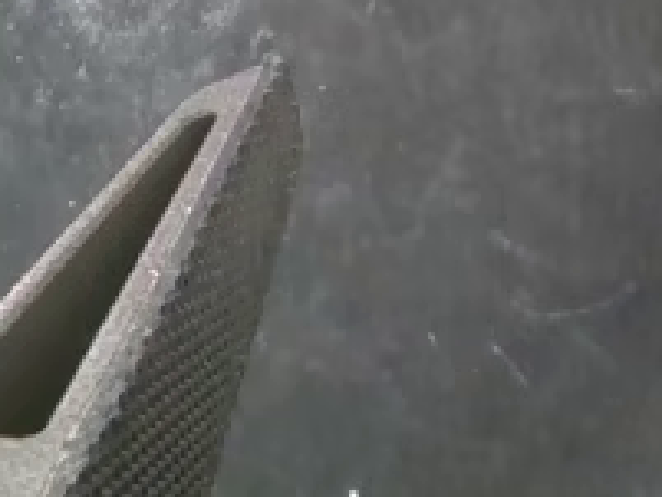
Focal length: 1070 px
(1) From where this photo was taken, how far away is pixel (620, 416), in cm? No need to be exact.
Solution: Roughly 26 cm from the viewpoint.
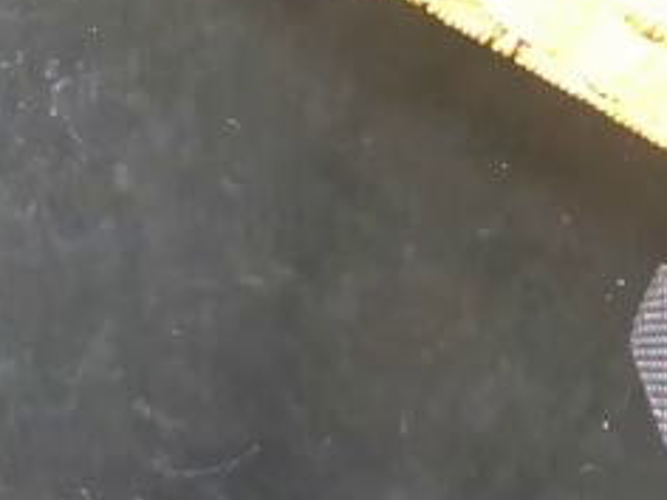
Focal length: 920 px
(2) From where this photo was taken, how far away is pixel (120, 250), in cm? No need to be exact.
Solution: Roughly 28 cm from the viewpoint.
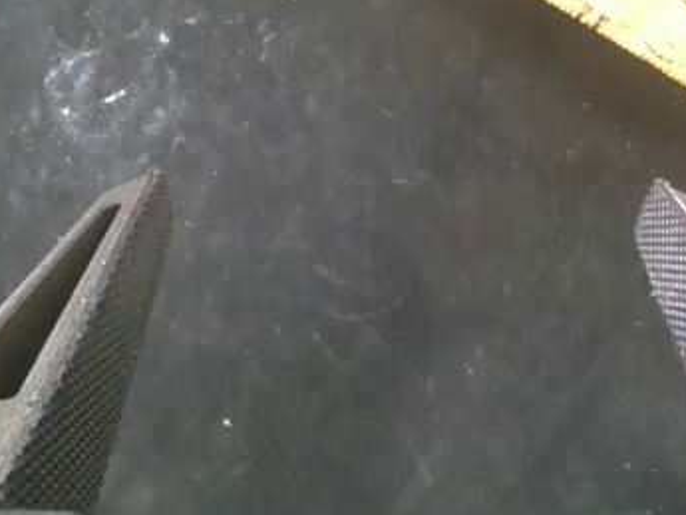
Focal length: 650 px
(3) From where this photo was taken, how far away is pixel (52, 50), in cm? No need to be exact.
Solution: Roughly 31 cm from the viewpoint.
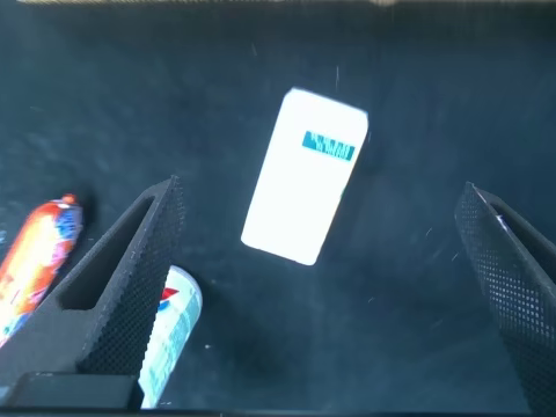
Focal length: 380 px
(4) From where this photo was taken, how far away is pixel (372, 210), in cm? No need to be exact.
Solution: Roughly 22 cm from the viewpoint.
